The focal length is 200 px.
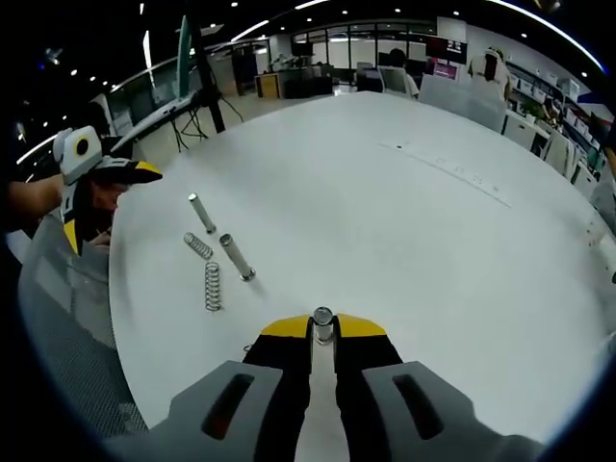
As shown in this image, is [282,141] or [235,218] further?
[282,141]

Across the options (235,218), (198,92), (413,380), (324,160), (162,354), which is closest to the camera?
(413,380)

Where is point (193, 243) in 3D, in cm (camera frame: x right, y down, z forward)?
(-15.7, 1.9, 22.9)

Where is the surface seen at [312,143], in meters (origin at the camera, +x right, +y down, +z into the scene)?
(-0.008, -0.179, 0.409)

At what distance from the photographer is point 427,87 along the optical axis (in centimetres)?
78.6

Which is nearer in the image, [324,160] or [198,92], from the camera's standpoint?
[324,160]

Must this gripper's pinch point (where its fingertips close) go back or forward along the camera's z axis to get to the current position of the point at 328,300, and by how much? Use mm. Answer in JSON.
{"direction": "forward", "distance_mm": 49}

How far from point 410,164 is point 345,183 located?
0.469ft

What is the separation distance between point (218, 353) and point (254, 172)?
293mm

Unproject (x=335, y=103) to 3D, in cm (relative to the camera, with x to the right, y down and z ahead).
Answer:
(7.6, -48.4, 68.6)

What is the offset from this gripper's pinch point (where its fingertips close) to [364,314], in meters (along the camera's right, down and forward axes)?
(0.038, 0.013, 0.036)

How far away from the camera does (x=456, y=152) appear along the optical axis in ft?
1.23

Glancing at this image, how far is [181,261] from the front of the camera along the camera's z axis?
21.6cm

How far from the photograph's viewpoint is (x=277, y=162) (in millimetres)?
363

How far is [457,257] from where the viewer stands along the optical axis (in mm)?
189

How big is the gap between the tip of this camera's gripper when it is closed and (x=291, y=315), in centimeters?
5.1

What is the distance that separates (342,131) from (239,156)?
0.821ft

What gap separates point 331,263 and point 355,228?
5.5 cm

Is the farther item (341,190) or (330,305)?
(341,190)

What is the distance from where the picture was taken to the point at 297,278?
19.3 cm

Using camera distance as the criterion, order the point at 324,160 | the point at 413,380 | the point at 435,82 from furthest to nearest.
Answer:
the point at 435,82, the point at 324,160, the point at 413,380

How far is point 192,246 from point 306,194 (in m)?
0.17

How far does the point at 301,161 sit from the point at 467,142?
0.48 metres

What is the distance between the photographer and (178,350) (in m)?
0.14

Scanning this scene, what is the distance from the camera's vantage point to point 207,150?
18.44 inches

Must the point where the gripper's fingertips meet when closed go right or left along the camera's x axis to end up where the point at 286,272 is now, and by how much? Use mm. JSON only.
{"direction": "left", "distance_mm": 33}

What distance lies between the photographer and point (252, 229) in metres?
0.24
